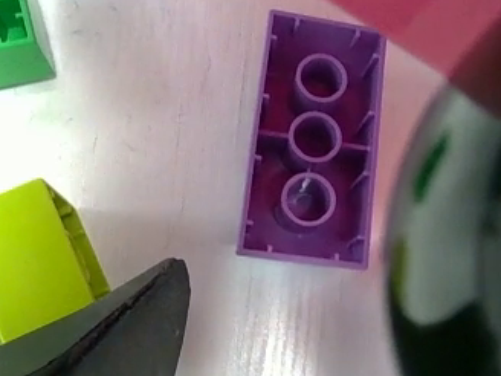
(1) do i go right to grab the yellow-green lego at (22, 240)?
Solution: Nope.
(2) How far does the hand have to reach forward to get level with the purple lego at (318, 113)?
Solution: 32 mm.
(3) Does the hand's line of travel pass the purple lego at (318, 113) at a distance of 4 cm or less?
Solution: Yep.
